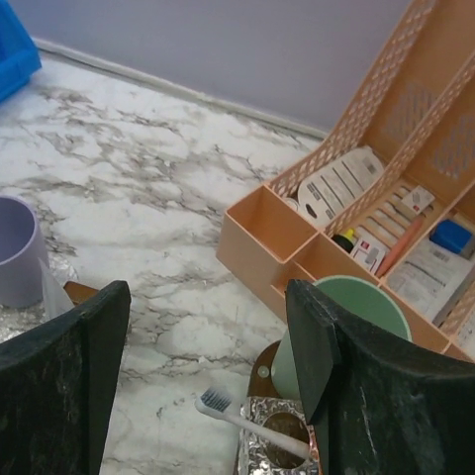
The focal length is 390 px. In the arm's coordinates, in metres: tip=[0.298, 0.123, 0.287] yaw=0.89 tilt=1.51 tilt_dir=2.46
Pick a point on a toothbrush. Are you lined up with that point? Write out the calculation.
Toothbrush: at (214, 403)
Going straight down, the gripper lands at: (181, 427)
Offset right in the image ≈ 0.014 m
Offset up in the image ≈ -0.014 m (as if seen from straight overhead; perspective puts the point's pixel above the landing spot)
Image right, in the arm's axes = (cos(yaw), sin(yaw)) = (cos(0.89), sin(0.89)) = (0.629, 0.777)
Image up, in the arm's axes = (-sin(yaw), cos(yaw)) = (-0.777, 0.629)
Move = offset right × image right + offset up × image up = 0.014 × (0.629, 0.777) + (-0.014) × (-0.777, 0.629) = (0.020, 0.002) m
Target = tip + move = (0.298, 0.123) + (0.020, 0.002) = (0.318, 0.125) m
Distance to move = √(0.020² + 0.002²) = 0.02010 m
Lined up (within 0.02 m)? 0.02010 ≥ 0.02, so no
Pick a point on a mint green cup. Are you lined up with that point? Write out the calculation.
Mint green cup: at (354, 294)
Going straight down, the gripper lands at: (181, 427)
Offset right in the image ≈ 0.129 m
Offset up in the image ≈ 0.075 m
Image right, in the arm's axes = (cos(yaw), sin(yaw)) = (cos(0.89), sin(0.89)) = (0.629, 0.777)
Image up, in the arm's axes = (-sin(yaw), cos(yaw)) = (-0.777, 0.629)
Move = offset right × image right + offset up × image up = 0.129 × (0.629, 0.777) + 0.075 × (-0.777, 0.629) = (0.023, 0.147) m
Target = tip + move = (0.298, 0.123) + (0.023, 0.147) = (0.321, 0.270) m
Distance to move = √(0.023² + 0.147²) = 0.149 m
Lined up (within 0.02 m)? 0.149 ≥ 0.02, so no
